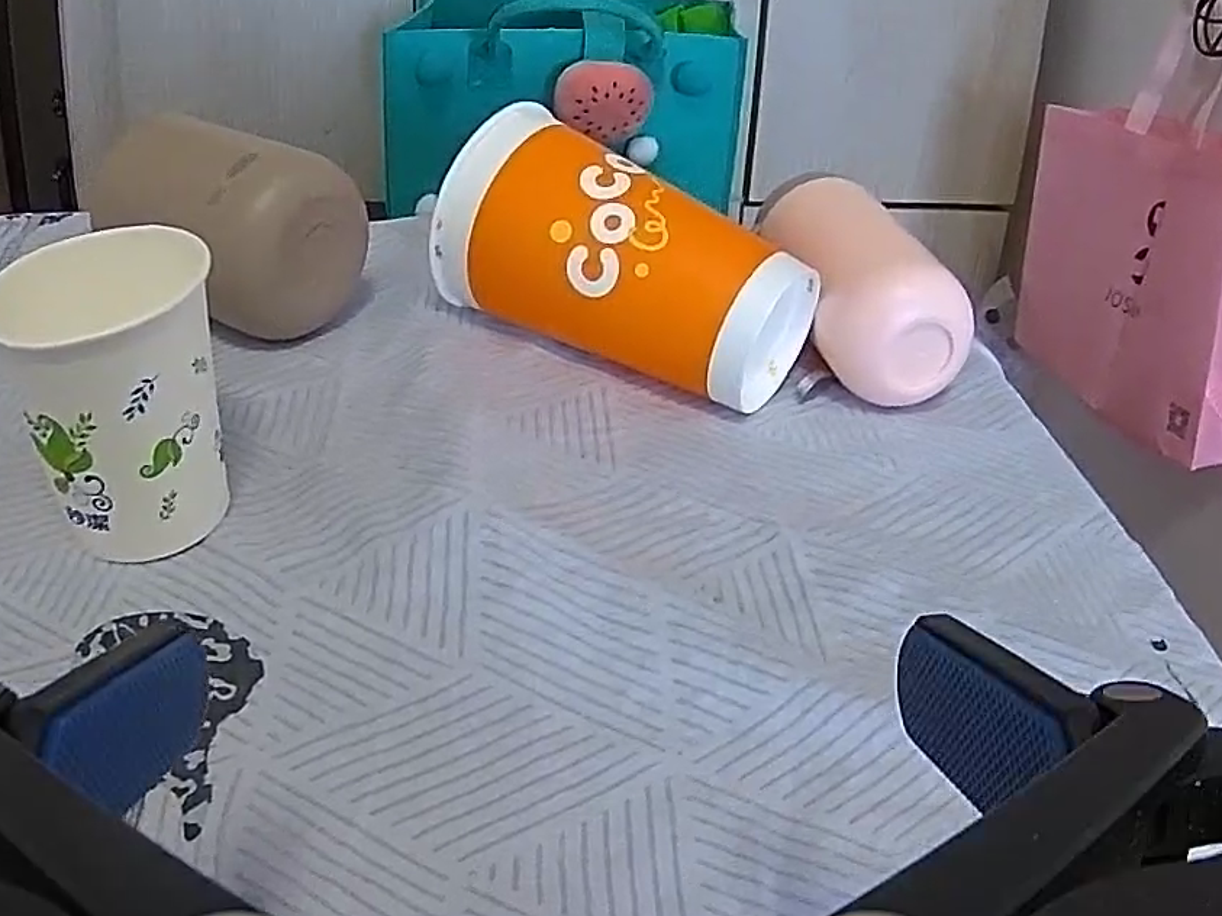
When passing the pink bottle at (873, 286) over to the orange cup, does the object travel leftward in the photo? yes
Counting items across the picture from one side, which side, right or left, should you count from for the orange cup to be counted after the pink bottle at (873, 286)? right
